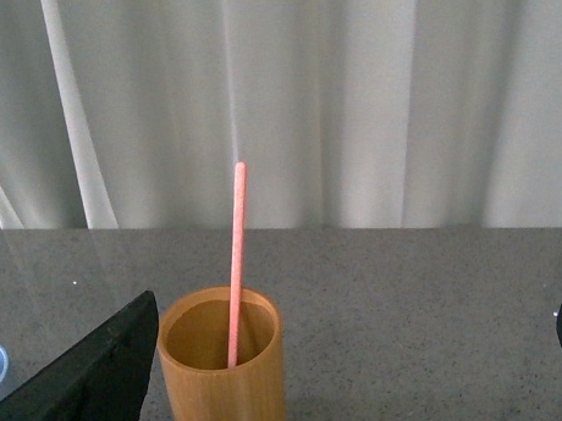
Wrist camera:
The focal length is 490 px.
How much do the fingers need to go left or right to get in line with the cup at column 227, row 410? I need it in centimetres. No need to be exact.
6 to the left

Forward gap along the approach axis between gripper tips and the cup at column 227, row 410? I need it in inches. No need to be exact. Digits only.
5

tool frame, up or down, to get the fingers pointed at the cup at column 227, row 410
down

